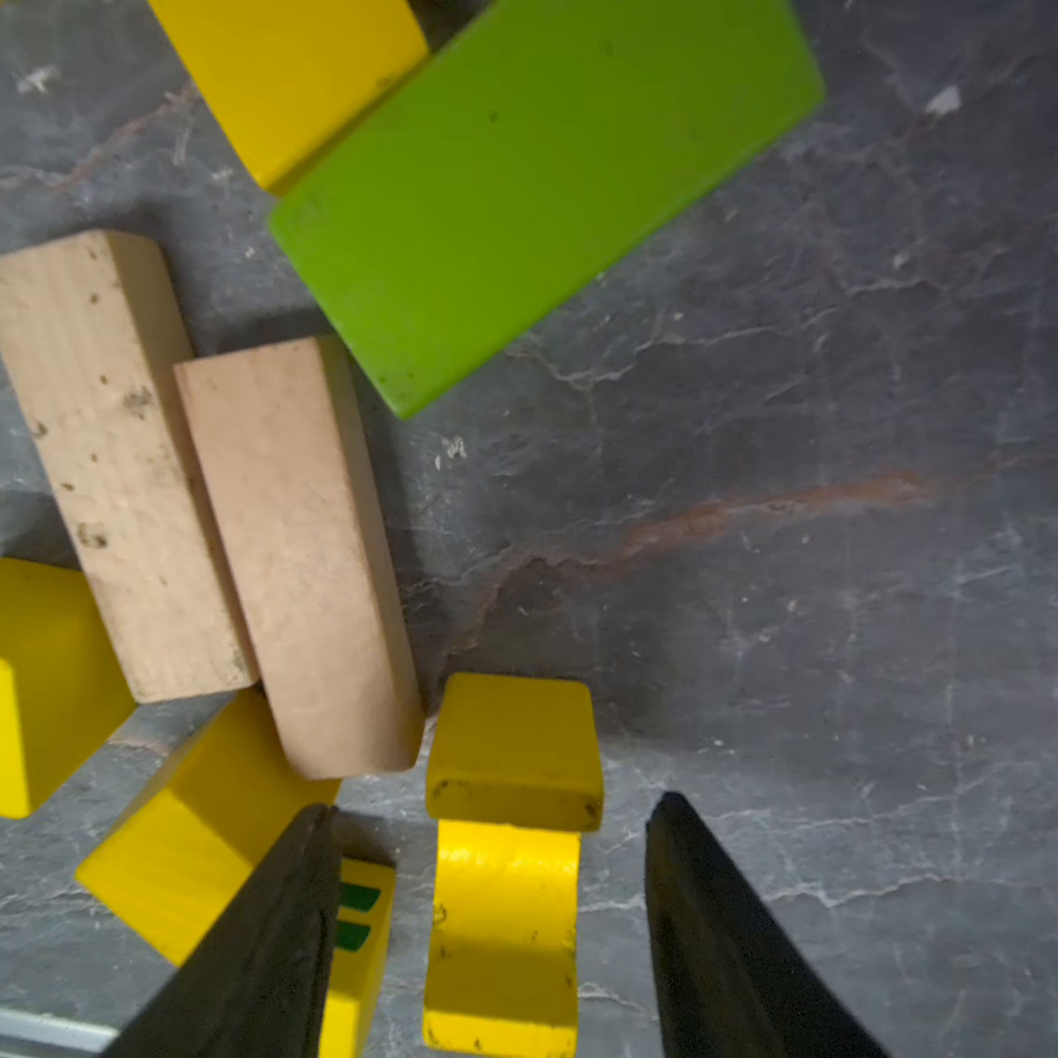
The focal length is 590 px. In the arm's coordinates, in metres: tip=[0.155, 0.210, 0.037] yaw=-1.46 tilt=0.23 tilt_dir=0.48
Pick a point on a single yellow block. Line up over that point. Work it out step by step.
Single yellow block: at (501, 924)
Where the gripper would land: (490, 841)
Offset right in the picture ≈ 0.002 m
Offset up in the picture ≈ -0.029 m
Picture right, in the arm's axes = (cos(yaw), sin(yaw)) = (cos(-1.46), sin(-1.46)) = (0.111, -0.994)
Picture up, in the arm's axes = (-sin(yaw), cos(yaw)) = (0.994, 0.111)
Move = offset right · picture right + offset up · picture up = 0.002 · (0.111, -0.994) + (-0.029) · (0.994, 0.111) = (-0.029, -0.005) m
Target = tip + move = (0.155, 0.210) + (-0.029, -0.005) = (0.126, 0.205) m
Length of the move = √((-0.029)² + (-0.005)²) = 0.029 m
Lined up to begin with (within 0.02 m)? 0.029 ≥ 0.02, so no
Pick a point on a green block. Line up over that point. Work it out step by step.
Green block: at (543, 182)
Where the gripper would land: (490, 841)
Offset right in the picture ≈ 0.006 m
Offset up in the picture ≈ 0.091 m
Picture right, in the arm's axes = (cos(yaw), sin(yaw)) = (cos(-1.46), sin(-1.46)) = (0.111, -0.994)
Picture up, in the arm's axes = (-sin(yaw), cos(yaw)) = (0.994, 0.111)
Move = offset right · picture right + offset up · picture up = 0.006 · (0.111, -0.994) + 0.091 · (0.994, 0.111) = (0.091, 0.004) m
Target = tip + move = (0.155, 0.210) + (0.091, 0.004) = (0.246, 0.214) m
Length of the move = √(0.091² + 0.004²) = 0.091 m
Lined up to begin with (within 0.02 m)? 0.091 ≥ 0.02, so no
